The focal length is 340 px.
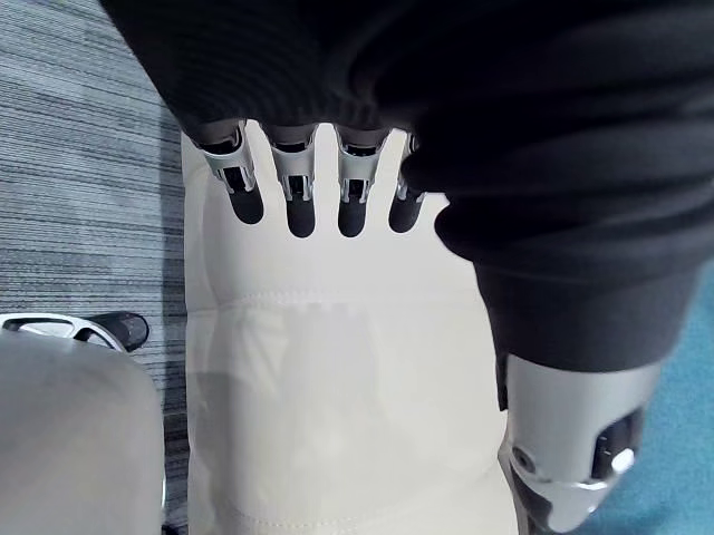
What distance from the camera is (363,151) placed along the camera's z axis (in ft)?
0.43

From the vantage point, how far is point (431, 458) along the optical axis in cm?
31.5

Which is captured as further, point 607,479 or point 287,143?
point 287,143

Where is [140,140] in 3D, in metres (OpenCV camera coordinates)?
(-0.397, -0.241, 0.596)

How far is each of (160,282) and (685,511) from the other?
753 mm

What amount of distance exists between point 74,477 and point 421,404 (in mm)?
253

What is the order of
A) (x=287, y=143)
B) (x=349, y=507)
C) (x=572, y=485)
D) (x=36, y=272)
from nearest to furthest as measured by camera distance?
(x=572, y=485) → (x=287, y=143) → (x=349, y=507) → (x=36, y=272)

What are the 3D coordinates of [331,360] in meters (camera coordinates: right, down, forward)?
(-0.029, 0.070, 0.285)

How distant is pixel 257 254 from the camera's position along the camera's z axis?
294mm

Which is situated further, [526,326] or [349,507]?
[349,507]

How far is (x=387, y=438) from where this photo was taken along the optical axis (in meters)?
0.29

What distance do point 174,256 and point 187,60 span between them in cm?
62.7

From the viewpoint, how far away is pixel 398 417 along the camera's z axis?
11.90 inches

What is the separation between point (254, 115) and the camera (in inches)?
3.16

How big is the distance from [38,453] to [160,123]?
25.75 inches

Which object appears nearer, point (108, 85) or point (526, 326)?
point (526, 326)

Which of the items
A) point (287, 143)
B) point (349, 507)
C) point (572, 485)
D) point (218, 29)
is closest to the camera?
point (218, 29)

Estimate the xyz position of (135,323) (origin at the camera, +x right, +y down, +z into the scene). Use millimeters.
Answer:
(-385, 77, 567)

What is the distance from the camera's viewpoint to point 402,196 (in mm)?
159

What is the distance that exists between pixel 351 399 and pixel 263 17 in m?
0.27

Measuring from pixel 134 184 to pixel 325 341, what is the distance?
1.709 feet

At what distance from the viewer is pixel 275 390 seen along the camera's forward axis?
0.920 ft

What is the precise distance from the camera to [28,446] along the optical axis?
119mm
